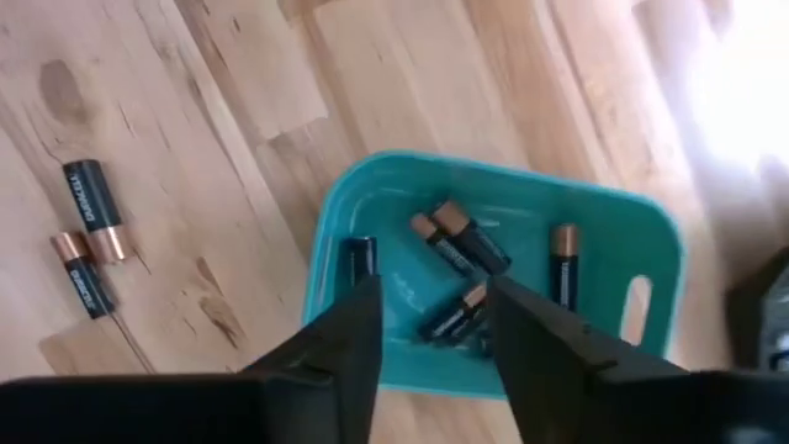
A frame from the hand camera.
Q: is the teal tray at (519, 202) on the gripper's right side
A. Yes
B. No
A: A.
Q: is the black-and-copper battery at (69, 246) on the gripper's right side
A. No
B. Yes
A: A.
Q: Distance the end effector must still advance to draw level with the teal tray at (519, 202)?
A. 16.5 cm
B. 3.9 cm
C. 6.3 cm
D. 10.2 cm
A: D.
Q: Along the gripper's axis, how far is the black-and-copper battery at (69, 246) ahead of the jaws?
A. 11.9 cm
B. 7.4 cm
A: B.
